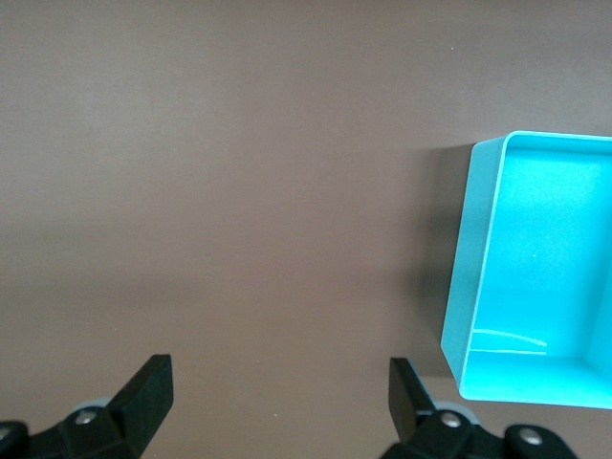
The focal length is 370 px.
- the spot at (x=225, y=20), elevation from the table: 0.0 cm
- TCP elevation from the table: 35.5 cm
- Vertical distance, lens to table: 50.3 cm
